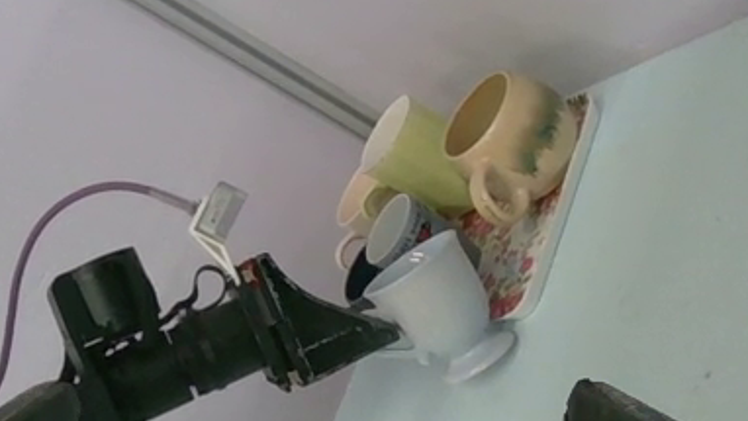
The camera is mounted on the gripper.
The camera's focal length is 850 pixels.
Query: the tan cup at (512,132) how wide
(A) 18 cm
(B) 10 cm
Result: B
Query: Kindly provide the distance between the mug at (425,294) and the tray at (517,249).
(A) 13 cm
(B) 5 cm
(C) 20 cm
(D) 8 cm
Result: A
